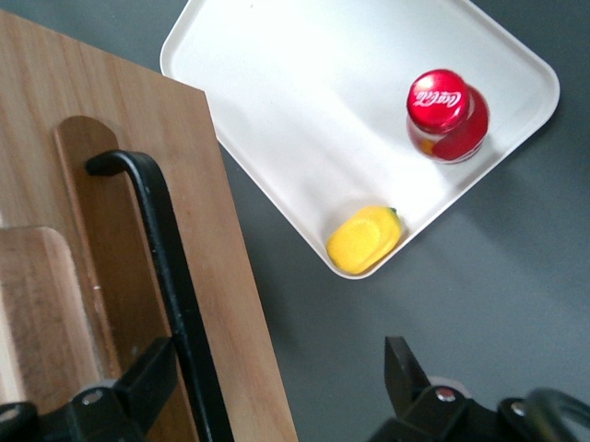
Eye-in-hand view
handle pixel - (171, 286)
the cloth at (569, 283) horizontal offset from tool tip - Not visible.
